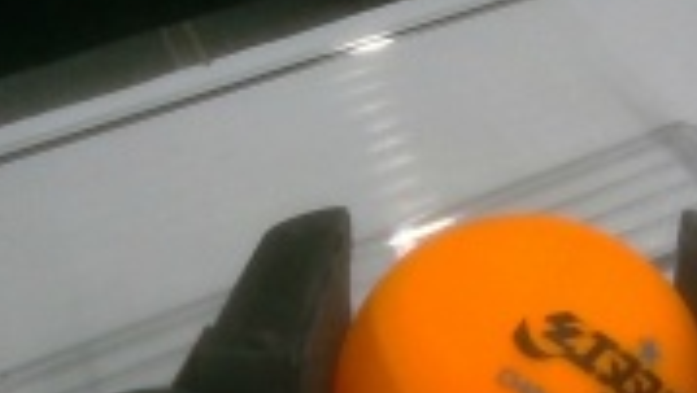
Q: Compare the depth of the surface at (317,107) and the surface at (44,44). Which is farther?
A: Probably the surface at (44,44).
Q: Compare the depth of the surface at (64,138) and the surface at (624,71). Which is farther?
A: Probably the surface at (624,71).
Q: Compare the depth of the tray @ (1,278) and the surface at (282,371). Which is farther?
A: Probably the tray @ (1,278).
Q: How much distance lies between the tray @ (1,278) and the surface at (235,169), point to point?
A: About 2.6 inches.
Q: I need to know: is the surface at (235,169) over 4 inches from the camera?
A: yes
Q: Range to the surface at (418,83)?
A: The surface at (418,83) sits about 9.2 inches away.
Q: Let me check the distance from the surface at (624,71) to the surface at (64,138).
A: Somewhere around 6.5 inches.
